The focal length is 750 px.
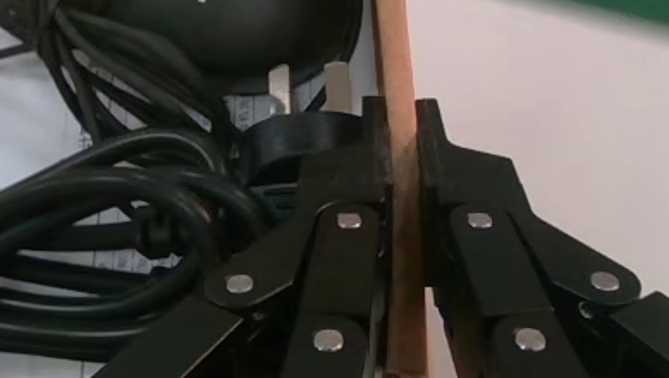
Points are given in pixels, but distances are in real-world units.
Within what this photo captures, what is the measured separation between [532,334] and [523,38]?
278mm

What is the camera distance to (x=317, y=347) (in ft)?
0.292

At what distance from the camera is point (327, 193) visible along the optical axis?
125mm

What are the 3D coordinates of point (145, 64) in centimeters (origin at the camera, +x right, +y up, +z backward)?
(-4.8, 3.2, -19.0)

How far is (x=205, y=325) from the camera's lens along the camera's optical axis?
0.095 m

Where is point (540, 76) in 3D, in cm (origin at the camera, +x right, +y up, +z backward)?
(9.4, 5.1, -33.6)

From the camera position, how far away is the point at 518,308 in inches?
3.72

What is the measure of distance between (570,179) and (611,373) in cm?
22.8

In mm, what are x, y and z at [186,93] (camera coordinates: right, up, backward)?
(-37, 24, -188)

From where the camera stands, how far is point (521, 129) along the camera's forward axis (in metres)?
0.330

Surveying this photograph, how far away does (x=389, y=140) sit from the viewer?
145 millimetres

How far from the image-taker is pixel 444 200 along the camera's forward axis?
120 mm

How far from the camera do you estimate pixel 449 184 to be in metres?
0.125

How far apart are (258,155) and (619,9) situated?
0.780 ft

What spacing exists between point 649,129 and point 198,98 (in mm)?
209

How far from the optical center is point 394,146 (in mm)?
145

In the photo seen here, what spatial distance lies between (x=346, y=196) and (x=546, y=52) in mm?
245
